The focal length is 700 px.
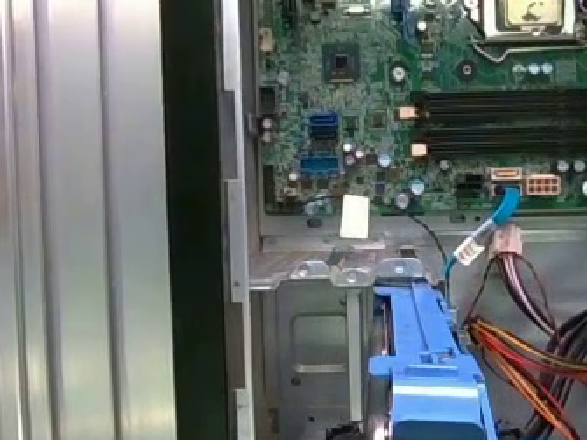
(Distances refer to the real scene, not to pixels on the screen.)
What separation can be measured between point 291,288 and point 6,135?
0.199 metres

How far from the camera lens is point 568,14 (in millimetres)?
373

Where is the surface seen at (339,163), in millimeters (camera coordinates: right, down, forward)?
(27, -32, 397)

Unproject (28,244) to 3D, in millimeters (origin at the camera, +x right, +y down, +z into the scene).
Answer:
(-161, 15, 445)

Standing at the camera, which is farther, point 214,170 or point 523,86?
point 523,86

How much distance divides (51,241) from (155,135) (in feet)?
0.298

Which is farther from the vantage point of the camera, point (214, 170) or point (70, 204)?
point (70, 204)

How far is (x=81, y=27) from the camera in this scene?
0.434 m

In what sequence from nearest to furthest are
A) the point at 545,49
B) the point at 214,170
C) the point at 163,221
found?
the point at 214,170 < the point at 545,49 < the point at 163,221

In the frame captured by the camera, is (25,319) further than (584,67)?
Yes

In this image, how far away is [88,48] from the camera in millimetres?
434

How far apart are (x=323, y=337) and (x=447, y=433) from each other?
0.300m

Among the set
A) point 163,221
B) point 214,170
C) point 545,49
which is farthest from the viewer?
point 163,221

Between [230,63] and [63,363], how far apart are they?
10.59 inches

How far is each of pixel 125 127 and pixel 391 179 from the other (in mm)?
166

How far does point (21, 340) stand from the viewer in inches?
17.74

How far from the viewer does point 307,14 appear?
1.300 feet

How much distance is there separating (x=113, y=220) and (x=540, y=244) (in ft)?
0.845

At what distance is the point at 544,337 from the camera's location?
1.274 ft

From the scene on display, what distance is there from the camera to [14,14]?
439mm

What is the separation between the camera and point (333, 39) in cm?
39.5

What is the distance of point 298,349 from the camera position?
0.423m

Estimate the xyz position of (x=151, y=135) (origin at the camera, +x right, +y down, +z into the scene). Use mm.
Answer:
(-85, -51, 431)
